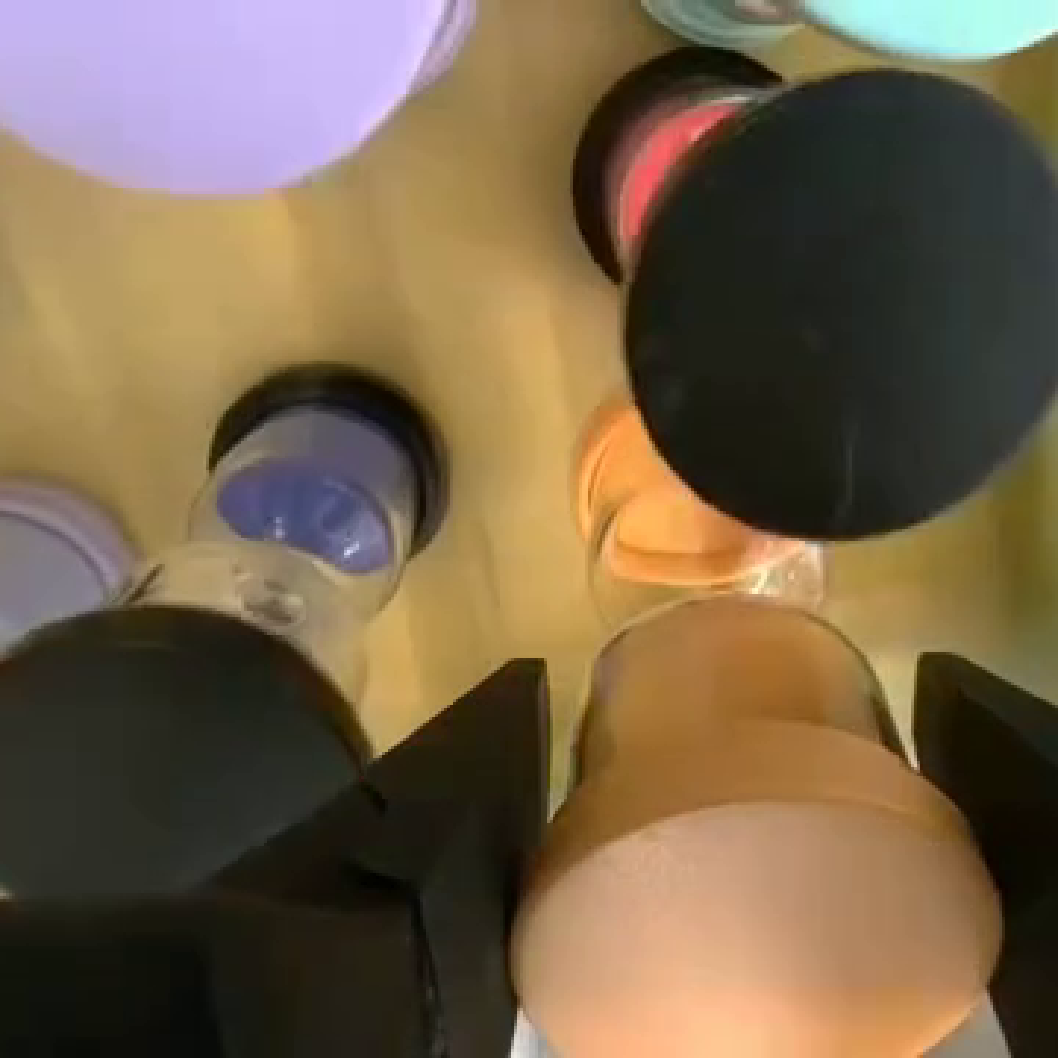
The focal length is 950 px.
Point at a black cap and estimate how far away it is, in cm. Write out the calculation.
Location: (859, 289)
Edge pixels: (855, 74), (855, 536)
Size in the image = 536 − 74 = 462 px
True size ≈ 4.3 cm
Distance = focal length × true size / size in the image = 950 × 4.3 / 462 = 8.8 cm
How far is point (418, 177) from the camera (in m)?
0.17
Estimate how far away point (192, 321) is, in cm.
17.8
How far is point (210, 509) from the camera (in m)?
0.15
